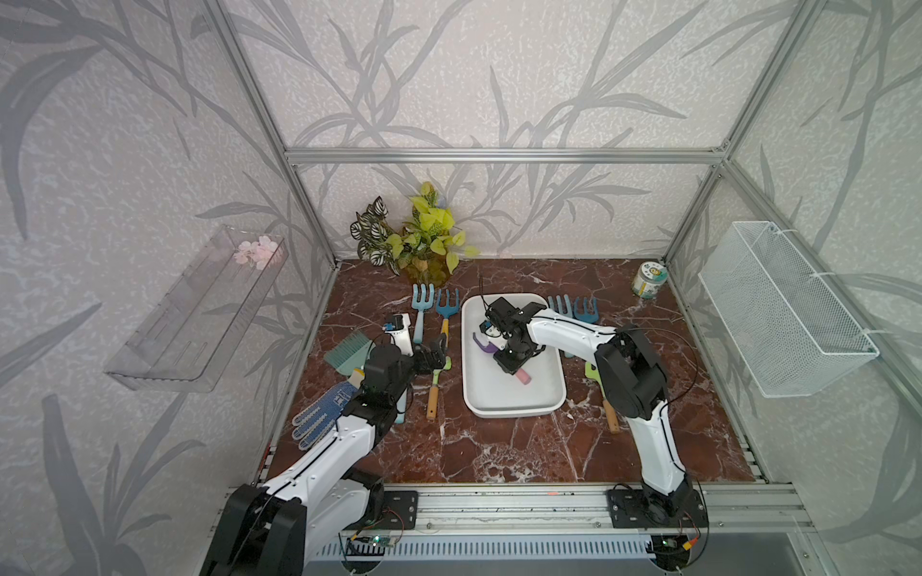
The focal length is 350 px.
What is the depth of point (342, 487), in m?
0.62
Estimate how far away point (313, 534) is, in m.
0.49
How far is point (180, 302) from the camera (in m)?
0.67
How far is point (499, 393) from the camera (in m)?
0.90
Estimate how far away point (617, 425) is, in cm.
84.8
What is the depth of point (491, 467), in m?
0.81
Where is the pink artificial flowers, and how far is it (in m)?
(259, 253), 0.781 m
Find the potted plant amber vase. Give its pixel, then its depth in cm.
(423, 246), 102.5 cm
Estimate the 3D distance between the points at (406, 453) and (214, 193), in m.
0.71
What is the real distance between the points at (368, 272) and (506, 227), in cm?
49.1
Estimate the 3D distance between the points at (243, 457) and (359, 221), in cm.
64.4
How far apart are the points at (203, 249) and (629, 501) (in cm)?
102.2
